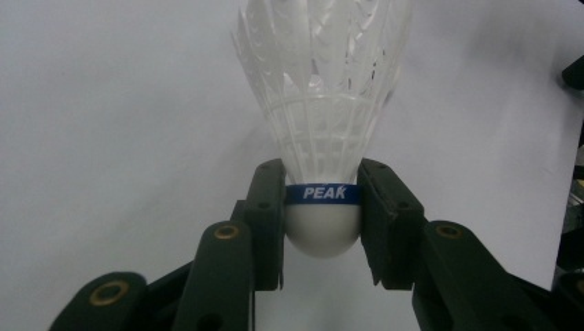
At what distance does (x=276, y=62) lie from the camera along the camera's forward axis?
0.077 m

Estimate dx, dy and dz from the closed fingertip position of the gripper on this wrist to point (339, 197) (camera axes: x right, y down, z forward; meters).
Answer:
(0.003, 0.001, -0.034)

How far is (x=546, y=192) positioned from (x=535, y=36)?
0.169 meters

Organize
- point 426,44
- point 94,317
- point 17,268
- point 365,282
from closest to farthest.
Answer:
point 94,317
point 17,268
point 365,282
point 426,44

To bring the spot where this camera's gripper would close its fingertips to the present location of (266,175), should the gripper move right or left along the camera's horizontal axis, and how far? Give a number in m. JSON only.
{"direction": "left", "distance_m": 0.017}

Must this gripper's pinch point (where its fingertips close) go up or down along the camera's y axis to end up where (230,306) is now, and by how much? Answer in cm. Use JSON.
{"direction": "down", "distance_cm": 1.6}

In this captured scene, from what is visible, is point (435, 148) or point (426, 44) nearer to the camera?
point (435, 148)

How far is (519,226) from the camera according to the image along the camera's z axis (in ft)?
0.611

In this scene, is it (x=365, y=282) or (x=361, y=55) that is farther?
(x=365, y=282)

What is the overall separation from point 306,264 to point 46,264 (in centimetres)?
10.5

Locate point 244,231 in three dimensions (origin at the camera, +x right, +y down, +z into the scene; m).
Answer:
(-0.011, 0.015, 0.071)

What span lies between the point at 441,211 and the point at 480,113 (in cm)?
9.3

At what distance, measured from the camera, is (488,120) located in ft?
0.711

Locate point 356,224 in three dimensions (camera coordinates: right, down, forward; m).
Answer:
(0.018, 0.016, 0.083)

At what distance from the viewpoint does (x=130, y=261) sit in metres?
0.122

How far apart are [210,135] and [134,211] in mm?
50

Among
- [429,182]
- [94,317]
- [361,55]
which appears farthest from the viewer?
[429,182]

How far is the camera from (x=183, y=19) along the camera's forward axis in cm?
17.6

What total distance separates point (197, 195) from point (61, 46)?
0.339ft

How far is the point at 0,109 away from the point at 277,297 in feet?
0.480

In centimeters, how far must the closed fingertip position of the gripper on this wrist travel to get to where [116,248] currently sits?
8.6

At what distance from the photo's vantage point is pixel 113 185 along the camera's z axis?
0.131 meters

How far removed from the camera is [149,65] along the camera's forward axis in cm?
15.9

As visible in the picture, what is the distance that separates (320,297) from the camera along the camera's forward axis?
0.136 meters

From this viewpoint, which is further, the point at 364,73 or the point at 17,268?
the point at 17,268

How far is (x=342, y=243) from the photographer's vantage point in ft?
0.270

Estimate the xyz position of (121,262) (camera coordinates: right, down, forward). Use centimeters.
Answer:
(-6.9, 3.9, 12.0)
